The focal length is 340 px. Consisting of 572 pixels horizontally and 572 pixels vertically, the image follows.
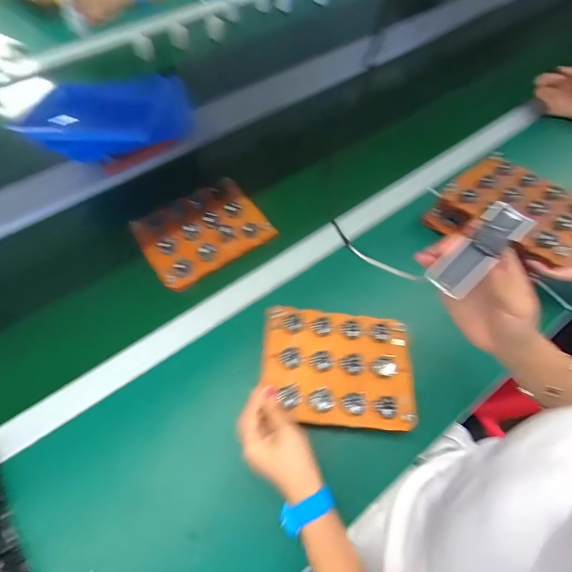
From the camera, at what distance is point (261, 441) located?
36.1 cm

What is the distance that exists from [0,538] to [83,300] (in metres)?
0.466

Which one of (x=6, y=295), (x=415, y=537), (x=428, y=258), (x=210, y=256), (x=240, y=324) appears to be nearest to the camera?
(x=428, y=258)

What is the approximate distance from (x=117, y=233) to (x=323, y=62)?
901mm

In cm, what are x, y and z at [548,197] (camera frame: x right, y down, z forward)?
(38.8, -13.0, 50.6)

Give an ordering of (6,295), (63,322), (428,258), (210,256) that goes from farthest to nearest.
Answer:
(63,322)
(6,295)
(210,256)
(428,258)

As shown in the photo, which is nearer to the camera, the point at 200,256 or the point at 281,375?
the point at 281,375

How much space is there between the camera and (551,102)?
2.279 ft

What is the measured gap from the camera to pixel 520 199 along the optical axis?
0.510 metres

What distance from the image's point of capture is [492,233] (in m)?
0.265

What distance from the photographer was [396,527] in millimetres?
353

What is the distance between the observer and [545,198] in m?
0.505

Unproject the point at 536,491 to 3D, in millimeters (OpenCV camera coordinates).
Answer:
(159, 131, 215)

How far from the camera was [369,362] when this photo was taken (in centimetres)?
44.2

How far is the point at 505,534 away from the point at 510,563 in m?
0.018

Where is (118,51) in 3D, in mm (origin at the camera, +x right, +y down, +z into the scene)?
(-386, -538, 785)

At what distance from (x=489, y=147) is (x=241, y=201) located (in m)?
0.590

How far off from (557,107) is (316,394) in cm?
76.8

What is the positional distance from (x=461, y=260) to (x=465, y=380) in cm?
25.1

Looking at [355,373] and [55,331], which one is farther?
[55,331]

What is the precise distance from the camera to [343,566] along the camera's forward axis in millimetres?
314

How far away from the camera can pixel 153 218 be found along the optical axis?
0.552 metres

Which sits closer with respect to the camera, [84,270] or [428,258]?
[428,258]
